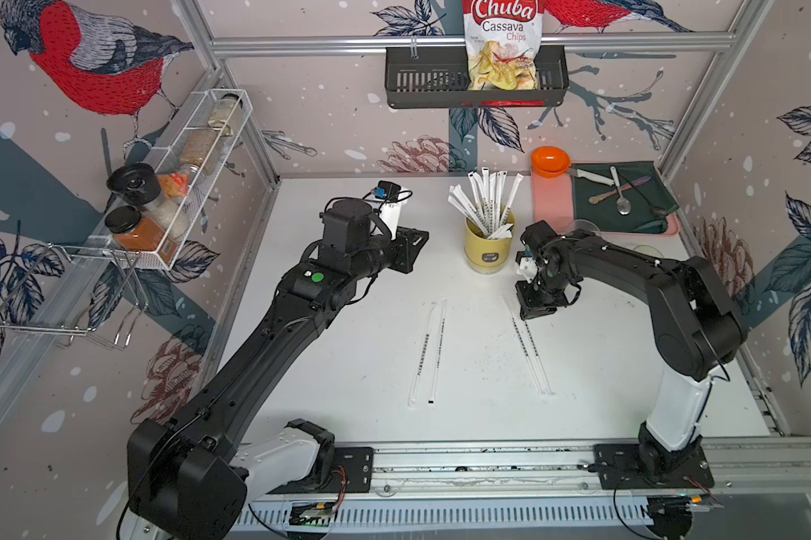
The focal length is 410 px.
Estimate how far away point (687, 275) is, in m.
0.551
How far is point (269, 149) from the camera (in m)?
1.207
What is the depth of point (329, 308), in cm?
54.1
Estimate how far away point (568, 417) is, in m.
0.826
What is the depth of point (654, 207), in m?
1.130
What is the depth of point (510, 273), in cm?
102.0
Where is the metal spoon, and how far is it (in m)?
(624, 206), 1.146 m
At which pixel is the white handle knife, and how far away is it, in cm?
(580, 172), 121.2 cm
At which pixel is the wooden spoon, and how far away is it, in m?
(593, 200), 1.150 m
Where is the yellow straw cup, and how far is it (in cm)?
(485, 255), 93.8 cm
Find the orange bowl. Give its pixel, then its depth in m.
(546, 161), 1.194 m
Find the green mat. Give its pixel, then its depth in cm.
(640, 200), 115.4 cm
